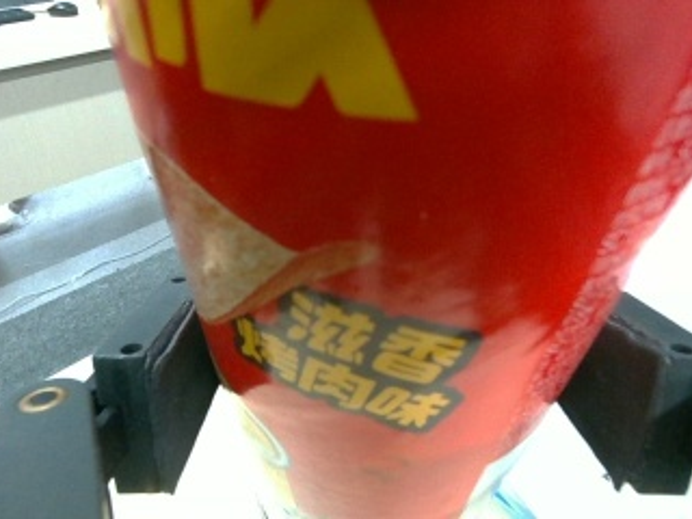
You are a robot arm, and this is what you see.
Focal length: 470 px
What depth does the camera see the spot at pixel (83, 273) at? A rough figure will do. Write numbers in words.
One hundred sixty-two centimetres
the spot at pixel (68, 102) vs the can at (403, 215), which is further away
The spot at pixel (68, 102)
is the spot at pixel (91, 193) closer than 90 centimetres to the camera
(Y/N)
N
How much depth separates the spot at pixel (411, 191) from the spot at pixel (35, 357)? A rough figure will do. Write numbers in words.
One hundred twenty-eight centimetres
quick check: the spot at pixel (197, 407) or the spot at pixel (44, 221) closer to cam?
The spot at pixel (197, 407)
